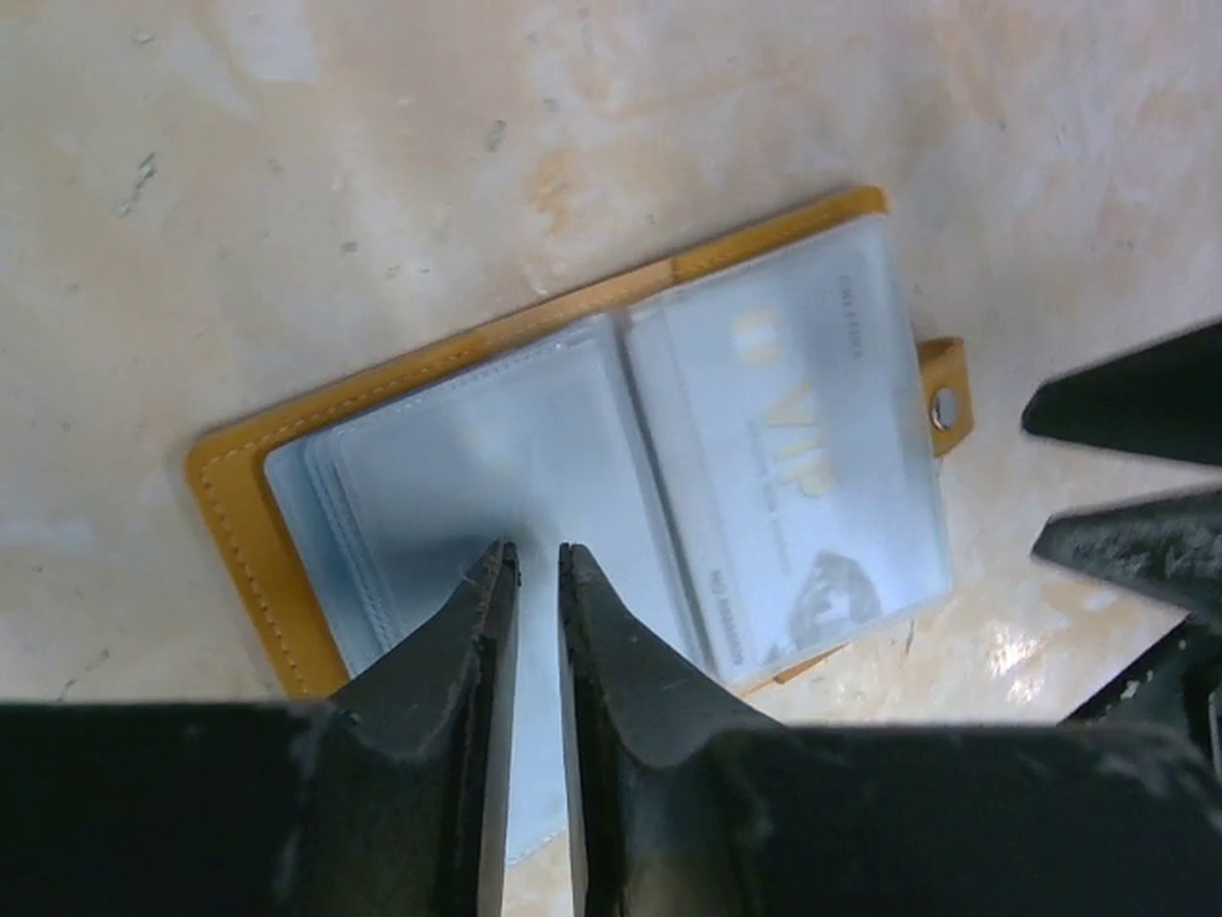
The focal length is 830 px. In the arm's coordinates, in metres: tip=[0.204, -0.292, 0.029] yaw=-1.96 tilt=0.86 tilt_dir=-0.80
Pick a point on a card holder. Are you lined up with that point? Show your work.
Card holder: at (239, 556)
Spot straight below the gripper: (497, 547)
Gap right in the image ~ -0.049 m
Gap up in the image ~ 0.004 m
Image right, in the arm's axes = (cos(yaw), sin(yaw)) = (cos(-1.96), sin(-1.96)) = (-0.379, -0.925)
Image up, in the arm's axes = (-sin(yaw), cos(yaw)) = (0.925, -0.379)
Move = gap right * image right + gap up * image up = -0.049 * (-0.379, -0.925) + 0.004 * (0.925, -0.379) = (0.022, 0.044) m
Target = tip + move = (0.204, -0.292) + (0.022, 0.044) = (0.226, -0.248) m
Distance to move = sqrt(0.022**2 + 0.044**2) = 0.049 m
Lined up (within 0.02 m)? 0.049 >= 0.02, so no
